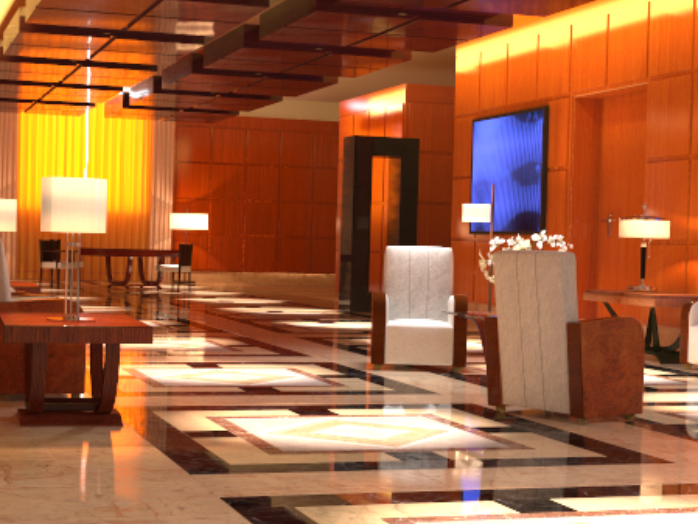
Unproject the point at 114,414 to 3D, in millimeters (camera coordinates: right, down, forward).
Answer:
(-1232, 799, 7196)

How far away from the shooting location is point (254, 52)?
663 inches

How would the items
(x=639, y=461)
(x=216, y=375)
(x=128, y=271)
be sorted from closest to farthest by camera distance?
1. (x=639, y=461)
2. (x=216, y=375)
3. (x=128, y=271)

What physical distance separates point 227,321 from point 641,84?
566 cm

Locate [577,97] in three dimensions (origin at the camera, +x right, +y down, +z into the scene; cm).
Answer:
(249, -180, 1509)

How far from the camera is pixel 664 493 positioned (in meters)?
5.61

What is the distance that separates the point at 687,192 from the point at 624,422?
550cm

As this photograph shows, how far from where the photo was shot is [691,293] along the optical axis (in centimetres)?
1284

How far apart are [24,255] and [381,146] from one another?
12224 mm

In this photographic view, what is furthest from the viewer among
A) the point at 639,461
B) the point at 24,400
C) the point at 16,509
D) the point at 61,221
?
the point at 24,400

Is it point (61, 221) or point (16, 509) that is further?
point (61, 221)

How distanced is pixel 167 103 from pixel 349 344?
37.1ft

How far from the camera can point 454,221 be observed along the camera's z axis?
18.1 m

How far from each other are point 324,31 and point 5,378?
26.3 ft

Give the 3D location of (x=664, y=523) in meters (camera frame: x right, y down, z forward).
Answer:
(1.14, 0.94, 5.00)

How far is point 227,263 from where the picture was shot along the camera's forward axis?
101ft

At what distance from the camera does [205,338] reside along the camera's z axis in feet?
44.4

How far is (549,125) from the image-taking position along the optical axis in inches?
614

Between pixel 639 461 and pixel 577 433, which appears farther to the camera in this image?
pixel 577 433

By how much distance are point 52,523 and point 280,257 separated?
2653 cm

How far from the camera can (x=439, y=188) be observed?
22.0m

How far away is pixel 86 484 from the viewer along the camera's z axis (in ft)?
17.7

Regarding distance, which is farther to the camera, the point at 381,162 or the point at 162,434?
the point at 381,162
